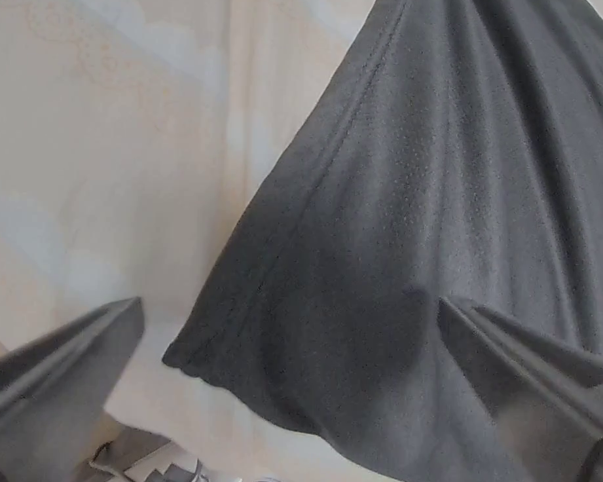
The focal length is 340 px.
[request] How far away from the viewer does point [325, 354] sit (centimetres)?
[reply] 11.2 cm
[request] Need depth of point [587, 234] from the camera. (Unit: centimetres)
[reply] 16.7 cm
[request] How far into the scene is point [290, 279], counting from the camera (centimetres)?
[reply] 10.9 cm
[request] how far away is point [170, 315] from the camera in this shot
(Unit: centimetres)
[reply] 10.1 cm
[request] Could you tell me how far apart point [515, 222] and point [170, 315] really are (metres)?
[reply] 0.147 m
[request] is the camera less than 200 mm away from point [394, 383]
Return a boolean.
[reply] true
